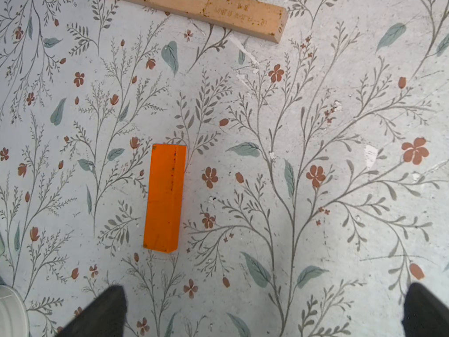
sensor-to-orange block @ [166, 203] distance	10 in.
